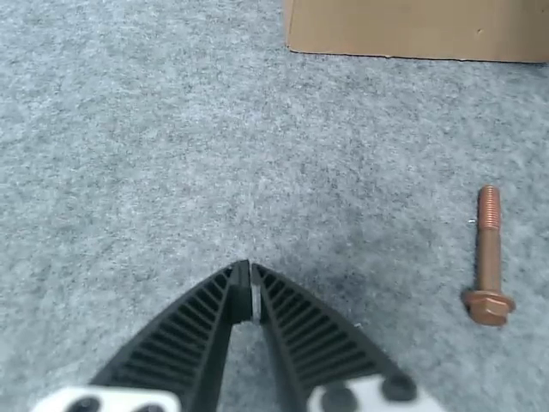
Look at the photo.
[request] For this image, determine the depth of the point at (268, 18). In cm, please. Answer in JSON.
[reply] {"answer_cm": 26.6}
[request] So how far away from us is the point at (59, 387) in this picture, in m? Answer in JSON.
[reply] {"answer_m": 0.152}
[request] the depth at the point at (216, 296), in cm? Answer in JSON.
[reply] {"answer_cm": 11.7}
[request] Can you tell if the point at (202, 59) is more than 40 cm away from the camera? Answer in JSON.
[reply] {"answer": false}
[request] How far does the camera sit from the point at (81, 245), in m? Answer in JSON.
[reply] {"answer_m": 0.180}
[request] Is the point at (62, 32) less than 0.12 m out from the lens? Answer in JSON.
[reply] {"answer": false}
